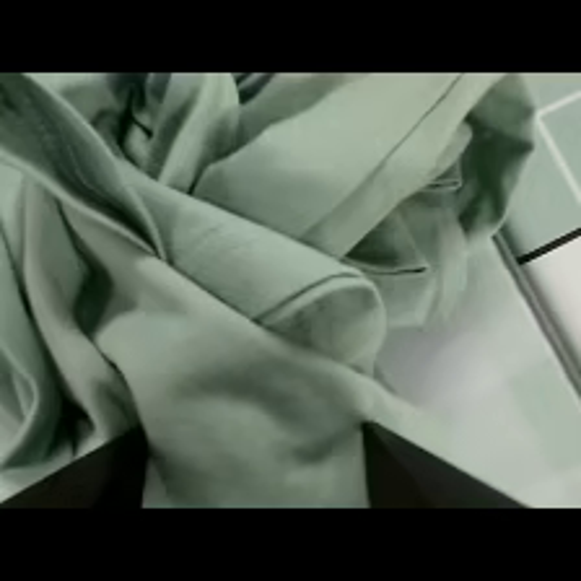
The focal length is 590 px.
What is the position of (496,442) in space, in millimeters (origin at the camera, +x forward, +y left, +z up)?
(251, -103, -50)

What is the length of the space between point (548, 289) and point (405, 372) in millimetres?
73

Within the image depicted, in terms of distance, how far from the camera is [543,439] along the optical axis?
0.251 m

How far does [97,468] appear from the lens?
0.502 ft

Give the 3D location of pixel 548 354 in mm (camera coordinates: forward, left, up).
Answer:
(256, -127, -13)

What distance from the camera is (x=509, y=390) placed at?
254 millimetres

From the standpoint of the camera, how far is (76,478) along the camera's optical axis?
146 millimetres

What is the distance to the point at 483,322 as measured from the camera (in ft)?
0.851

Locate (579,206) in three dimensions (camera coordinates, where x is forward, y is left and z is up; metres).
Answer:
(0.256, -0.140, 0.050)

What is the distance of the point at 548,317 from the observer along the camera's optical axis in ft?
0.854

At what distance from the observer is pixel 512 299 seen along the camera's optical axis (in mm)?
260

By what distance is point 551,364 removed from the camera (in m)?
0.255

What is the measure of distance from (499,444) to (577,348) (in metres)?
0.053

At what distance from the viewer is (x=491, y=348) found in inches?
10.14
